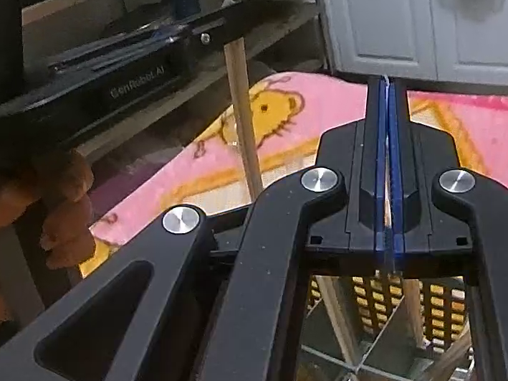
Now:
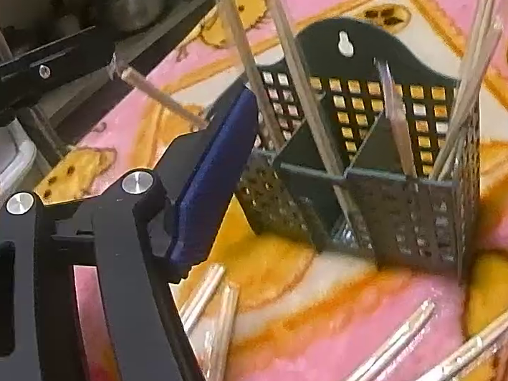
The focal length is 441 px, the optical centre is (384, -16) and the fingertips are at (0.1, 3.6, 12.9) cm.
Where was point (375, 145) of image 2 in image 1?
[390, 333]
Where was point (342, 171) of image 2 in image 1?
[356, 362]
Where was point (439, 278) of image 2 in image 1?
out of view
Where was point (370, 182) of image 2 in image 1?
[380, 377]
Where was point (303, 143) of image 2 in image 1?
[321, 325]
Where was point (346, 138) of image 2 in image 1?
[364, 316]
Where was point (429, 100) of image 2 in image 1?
[448, 296]
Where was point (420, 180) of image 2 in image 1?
out of view
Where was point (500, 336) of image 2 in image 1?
out of view
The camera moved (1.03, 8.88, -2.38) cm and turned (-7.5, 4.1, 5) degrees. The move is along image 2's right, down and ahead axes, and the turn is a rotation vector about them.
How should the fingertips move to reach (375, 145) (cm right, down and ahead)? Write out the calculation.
Same point in image 1: (390, 333)
Lens distortion: too large to triangulate
Estimated depth ≈ 26.3 cm
Right of the camera ≈ -0.6 cm
Down from the camera ≈ 10.1 cm
From the fingertips = (right, down, depth) − fingertips = (-0.6, 10.1, 26.3) − (0.1, 3.6, 12.9) = (-0.7, 6.5, 13.4) cm
Between the fingers? no
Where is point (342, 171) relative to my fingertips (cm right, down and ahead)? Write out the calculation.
Same point in image 1: (356, 362)
Lens distortion: too large to triangulate
Estimated depth ≈ 28.5 cm
Right of the camera ≈ -2.9 cm
Down from the camera ≈ 13.0 cm
From the fingertips = (right, down, depth) − fingertips = (-2.9, 13.0, 28.5) − (0.1, 3.6, 12.9) = (-3.0, 9.4, 15.6) cm
Between the fingers? no
